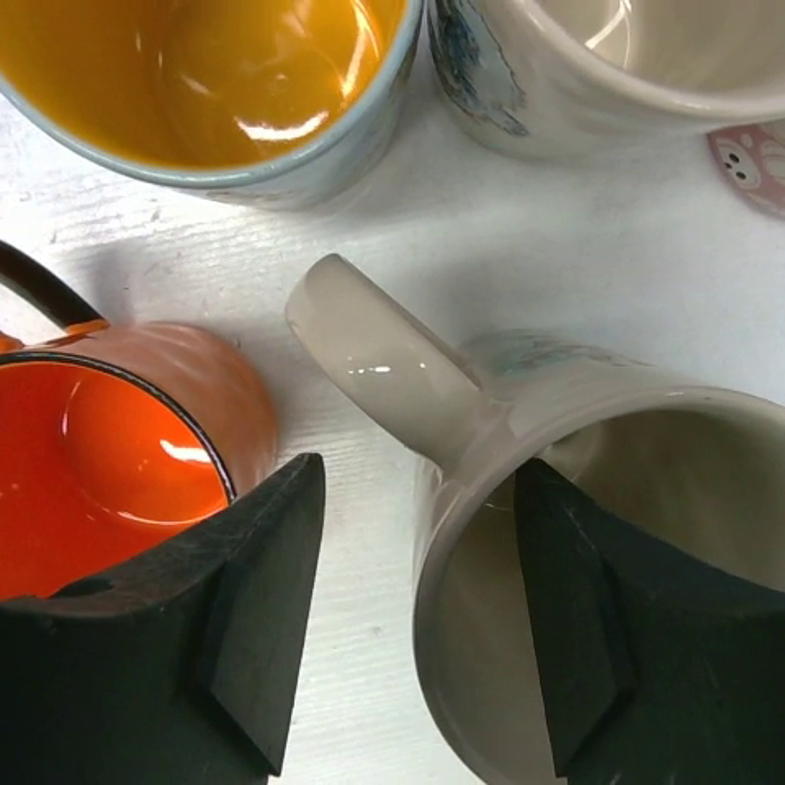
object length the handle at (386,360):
5 centimeters
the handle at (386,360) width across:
2 centimeters
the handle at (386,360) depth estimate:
12 centimeters
